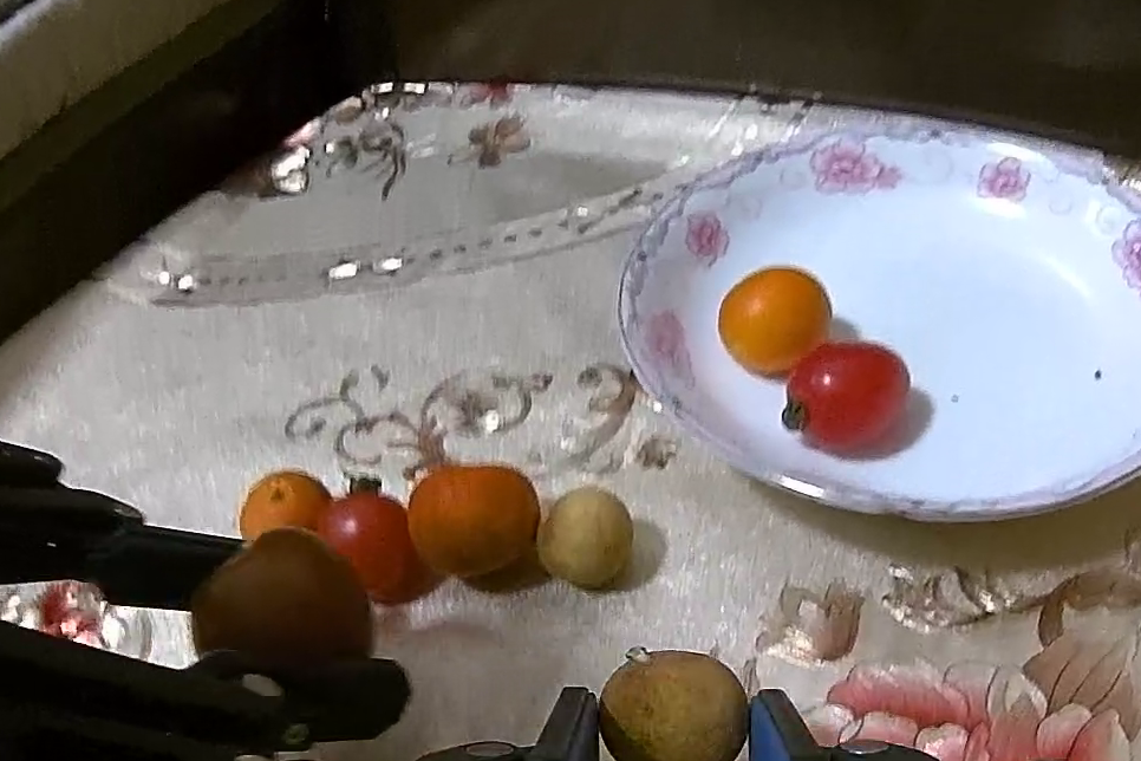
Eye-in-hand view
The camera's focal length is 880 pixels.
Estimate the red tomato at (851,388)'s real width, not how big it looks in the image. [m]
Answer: 0.031 m
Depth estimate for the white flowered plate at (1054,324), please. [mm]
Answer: 250 mm
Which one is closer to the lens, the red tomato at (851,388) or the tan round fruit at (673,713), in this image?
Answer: the tan round fruit
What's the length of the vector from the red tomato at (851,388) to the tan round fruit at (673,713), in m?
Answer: 0.114 m
